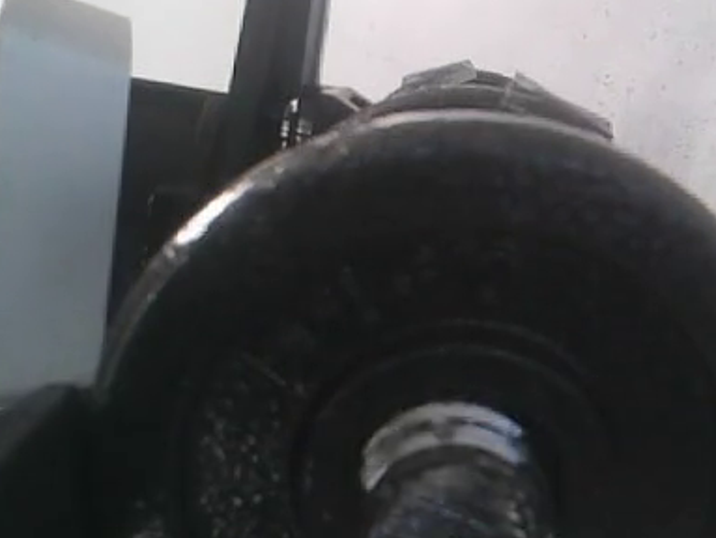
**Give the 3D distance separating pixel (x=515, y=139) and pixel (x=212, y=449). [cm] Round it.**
5

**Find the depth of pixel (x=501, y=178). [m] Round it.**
0.09

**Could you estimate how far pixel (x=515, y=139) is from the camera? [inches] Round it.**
4

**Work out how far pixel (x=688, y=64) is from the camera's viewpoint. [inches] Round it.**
14

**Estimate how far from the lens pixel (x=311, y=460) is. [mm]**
100

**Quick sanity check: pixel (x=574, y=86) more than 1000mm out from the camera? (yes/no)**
No

